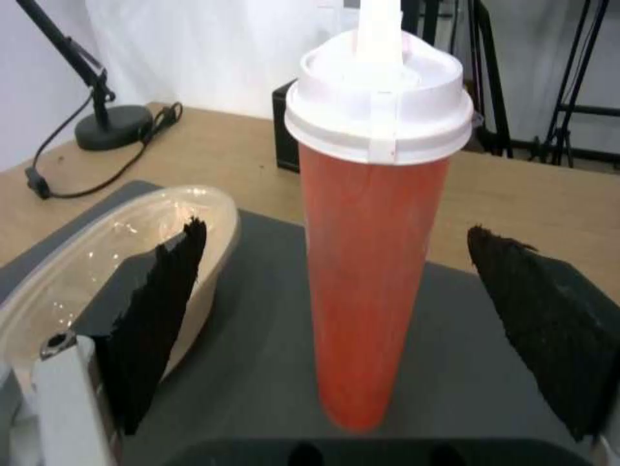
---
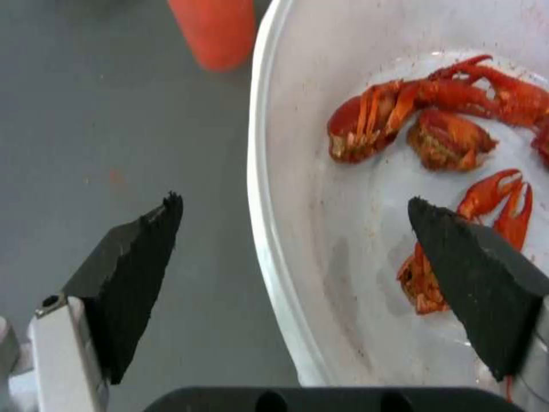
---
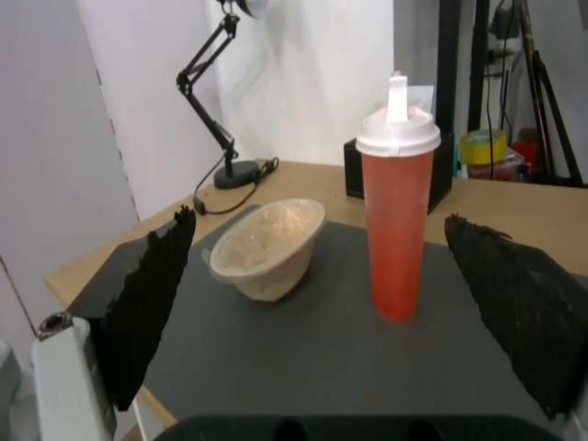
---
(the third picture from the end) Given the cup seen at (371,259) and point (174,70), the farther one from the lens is point (174,70).
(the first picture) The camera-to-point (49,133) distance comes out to 0.859 m.
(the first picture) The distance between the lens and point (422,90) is 0.118 m.
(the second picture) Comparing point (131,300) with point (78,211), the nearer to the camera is point (131,300).
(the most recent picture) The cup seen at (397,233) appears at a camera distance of 0.327 m.
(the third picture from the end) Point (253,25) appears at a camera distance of 0.642 m.
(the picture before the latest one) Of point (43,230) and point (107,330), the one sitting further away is point (43,230).
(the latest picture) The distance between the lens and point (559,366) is 0.076 m.
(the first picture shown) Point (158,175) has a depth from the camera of 0.525 m.
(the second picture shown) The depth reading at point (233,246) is 0.189 m.
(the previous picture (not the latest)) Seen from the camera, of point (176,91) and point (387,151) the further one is point (176,91).
